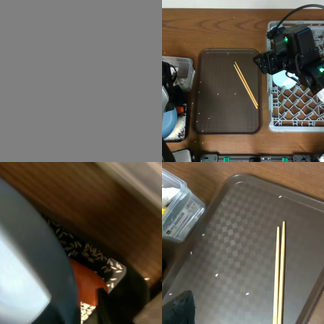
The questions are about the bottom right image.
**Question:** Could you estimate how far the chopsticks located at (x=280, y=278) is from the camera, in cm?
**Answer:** 36.6 centimetres.

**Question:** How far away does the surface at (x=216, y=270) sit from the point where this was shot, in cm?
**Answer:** 42.7 centimetres.

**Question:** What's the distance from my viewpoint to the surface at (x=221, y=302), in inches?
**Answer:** 15.9 inches.

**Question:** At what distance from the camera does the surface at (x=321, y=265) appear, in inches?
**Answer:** 13.4 inches.

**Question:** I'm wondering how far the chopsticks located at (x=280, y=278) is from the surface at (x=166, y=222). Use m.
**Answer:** 0.250 metres.

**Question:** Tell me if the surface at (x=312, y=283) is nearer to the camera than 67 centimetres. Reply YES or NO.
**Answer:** YES.

